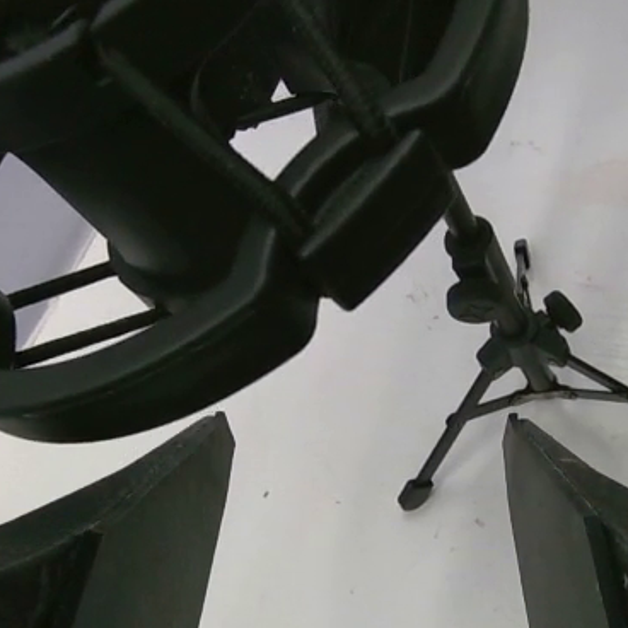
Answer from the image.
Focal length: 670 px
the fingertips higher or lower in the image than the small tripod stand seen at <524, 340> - lower
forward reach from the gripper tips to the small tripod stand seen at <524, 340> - 11.6 cm
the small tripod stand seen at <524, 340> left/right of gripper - right
